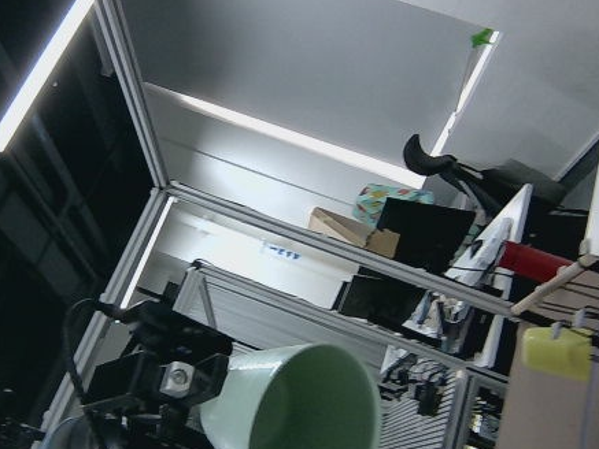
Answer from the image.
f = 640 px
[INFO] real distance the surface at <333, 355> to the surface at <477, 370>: 1.77 meters.
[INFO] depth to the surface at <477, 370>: 1.99 meters.
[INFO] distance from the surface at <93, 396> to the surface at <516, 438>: 1.11 meters.
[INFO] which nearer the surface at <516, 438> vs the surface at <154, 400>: The surface at <154, 400>.
